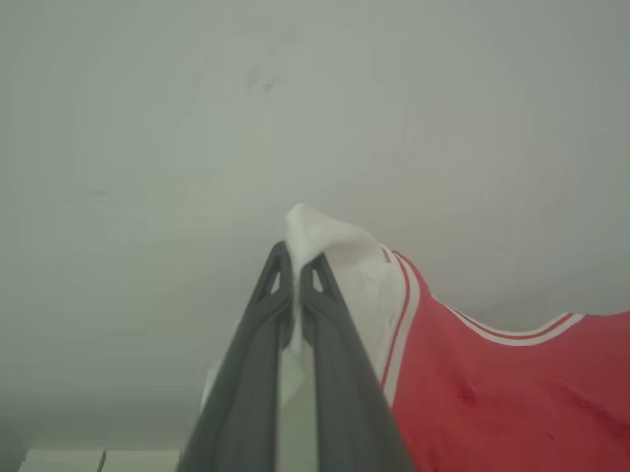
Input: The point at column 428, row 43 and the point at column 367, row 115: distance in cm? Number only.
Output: 6.0
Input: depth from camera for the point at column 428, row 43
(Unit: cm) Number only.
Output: 20.7
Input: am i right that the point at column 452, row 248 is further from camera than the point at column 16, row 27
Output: yes
